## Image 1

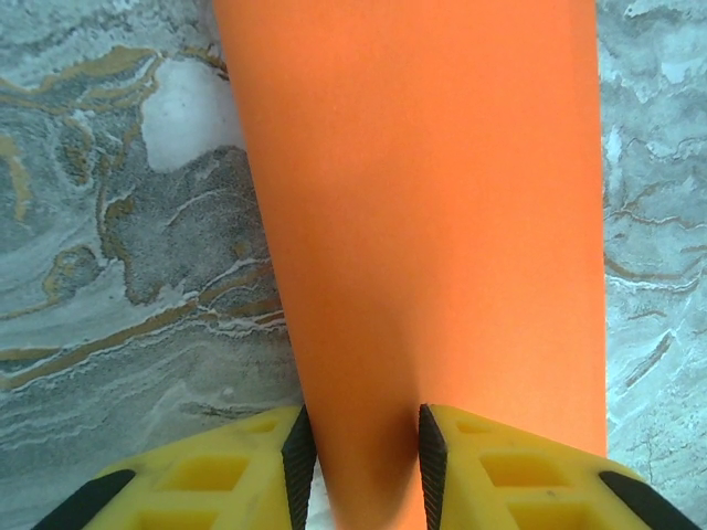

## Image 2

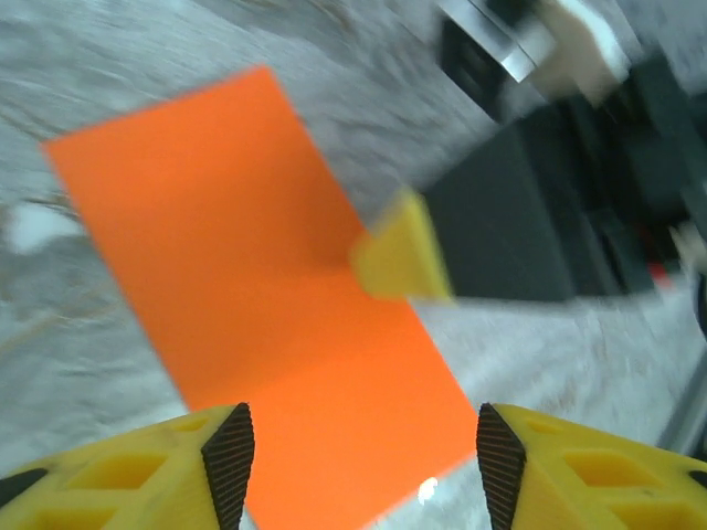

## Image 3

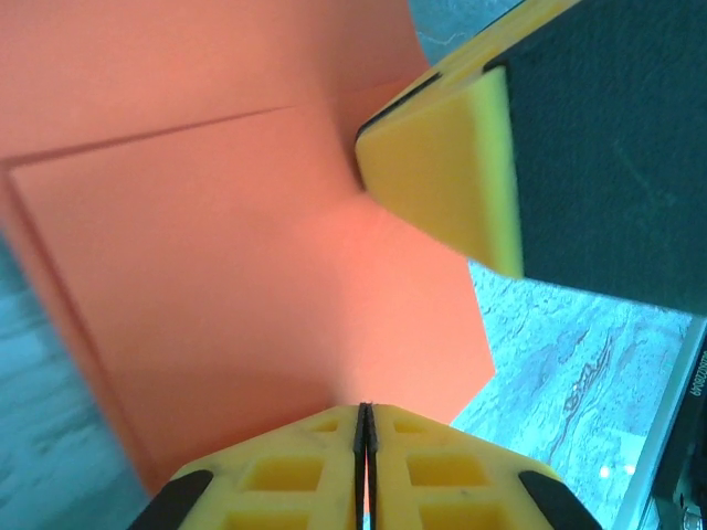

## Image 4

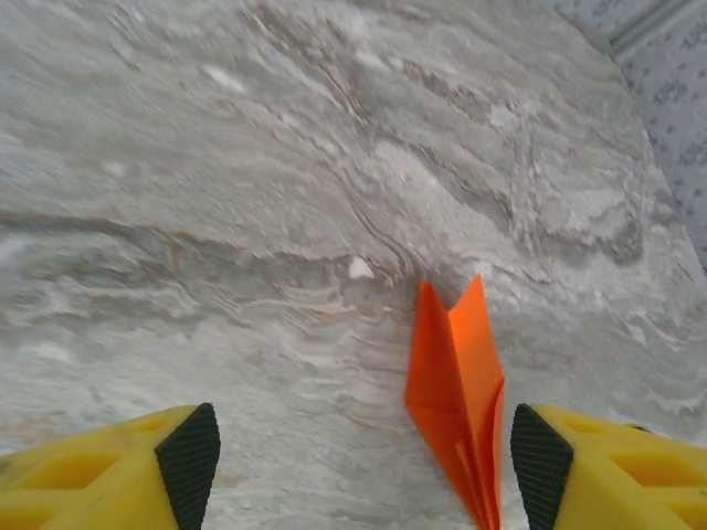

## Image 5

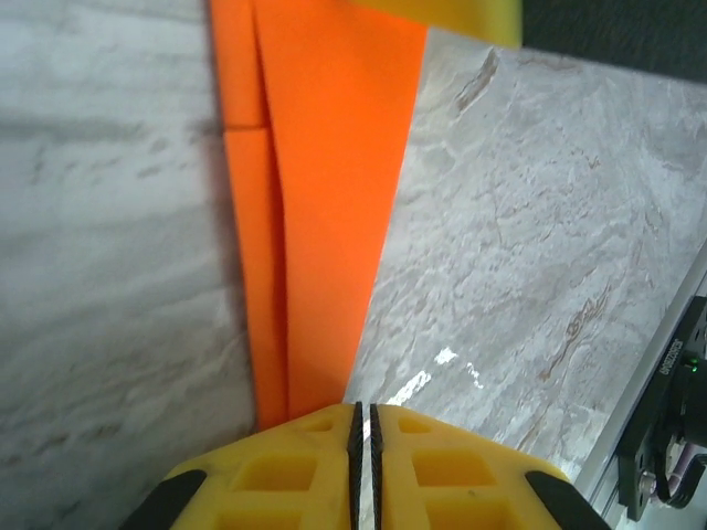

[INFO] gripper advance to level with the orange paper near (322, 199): 1.0 centimetres
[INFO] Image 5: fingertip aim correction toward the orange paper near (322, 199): Left 0.8 centimetres; up 4.8 centimetres
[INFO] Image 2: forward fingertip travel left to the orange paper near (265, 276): 10.3 centimetres
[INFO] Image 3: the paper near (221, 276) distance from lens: 7.8 centimetres
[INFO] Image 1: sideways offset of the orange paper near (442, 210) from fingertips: Right 1.6 centimetres
